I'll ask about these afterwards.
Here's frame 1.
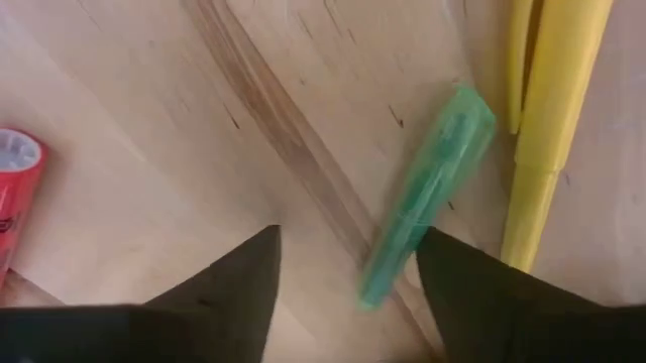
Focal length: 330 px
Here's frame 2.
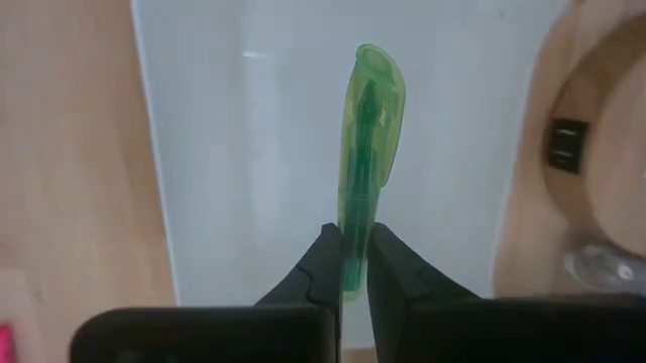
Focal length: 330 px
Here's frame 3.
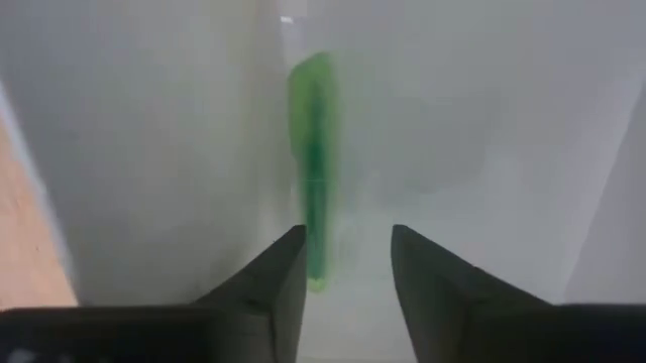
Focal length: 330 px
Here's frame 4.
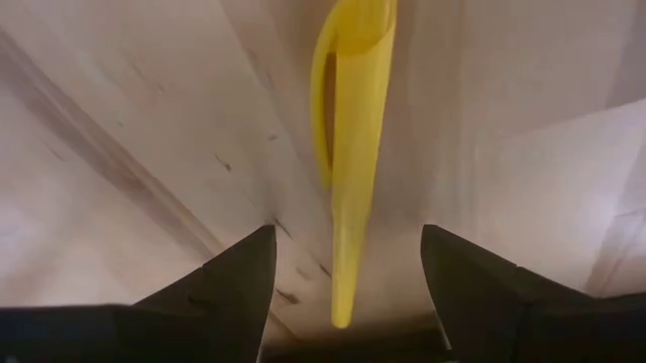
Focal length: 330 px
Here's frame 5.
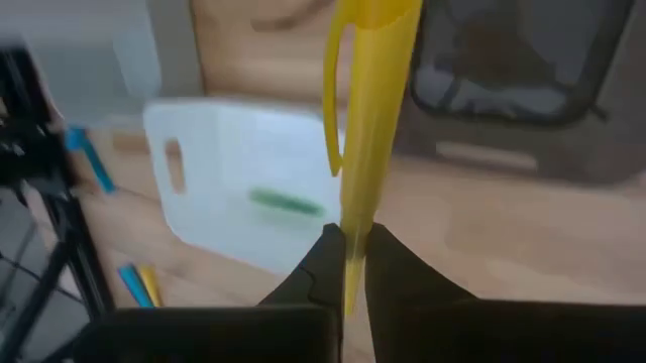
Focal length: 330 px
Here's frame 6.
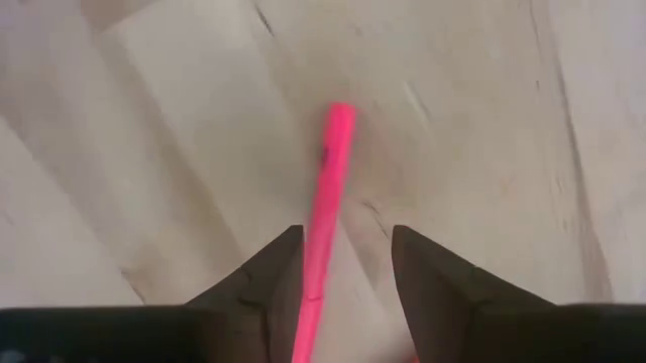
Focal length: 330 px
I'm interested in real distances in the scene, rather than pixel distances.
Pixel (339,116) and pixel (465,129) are 2 inches apart.
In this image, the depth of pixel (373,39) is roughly 4 inches.
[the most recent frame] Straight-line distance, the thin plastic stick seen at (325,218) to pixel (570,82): 4 inches.
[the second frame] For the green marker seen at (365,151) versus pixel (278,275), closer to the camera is the green marker seen at (365,151).
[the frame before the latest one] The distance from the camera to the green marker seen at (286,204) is 14 inches.
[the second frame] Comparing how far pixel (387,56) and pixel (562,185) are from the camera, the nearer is pixel (387,56).
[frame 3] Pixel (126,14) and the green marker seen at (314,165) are 3 inches apart.
